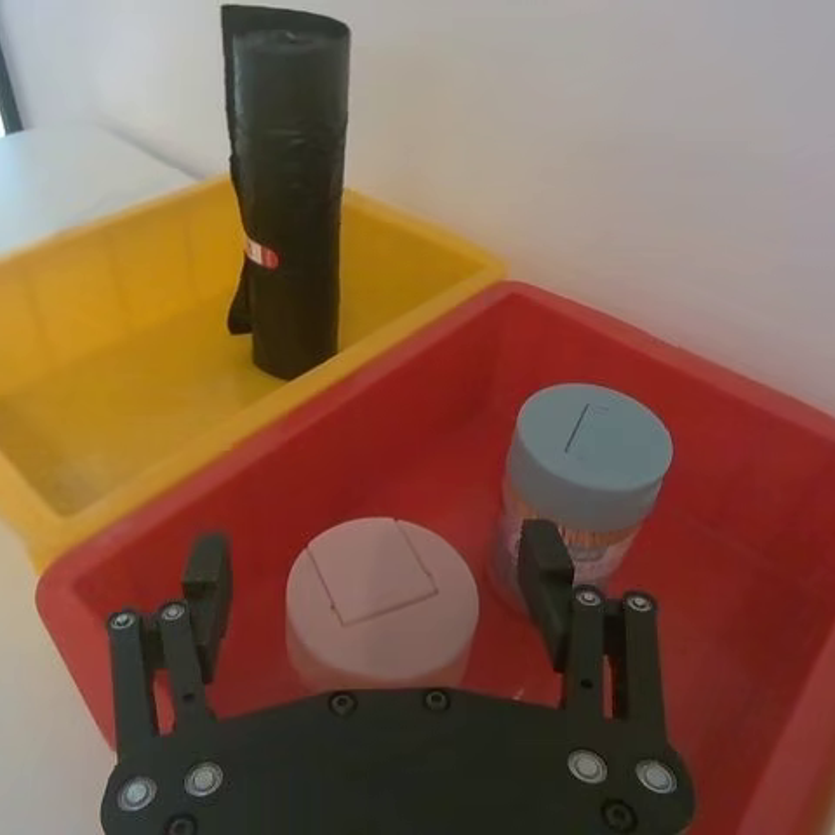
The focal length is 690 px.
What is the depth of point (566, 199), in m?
0.327
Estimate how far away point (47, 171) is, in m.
0.547
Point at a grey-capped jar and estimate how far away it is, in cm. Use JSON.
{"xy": [587, 472], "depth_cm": 20.4}
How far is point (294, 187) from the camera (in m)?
0.285
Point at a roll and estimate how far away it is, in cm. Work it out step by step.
Position in the image: (289, 193)
Endpoints: (235, 193), (341, 193)
Size in the image = 341 − 235 = 106 px
True size ≈ 4.6 cm
Distance from the camera = focal length × true size / size in the image = 690 × 4.6 / 106 = 29.9 cm
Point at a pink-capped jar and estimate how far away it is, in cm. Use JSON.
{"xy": [380, 602], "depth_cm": 17.0}
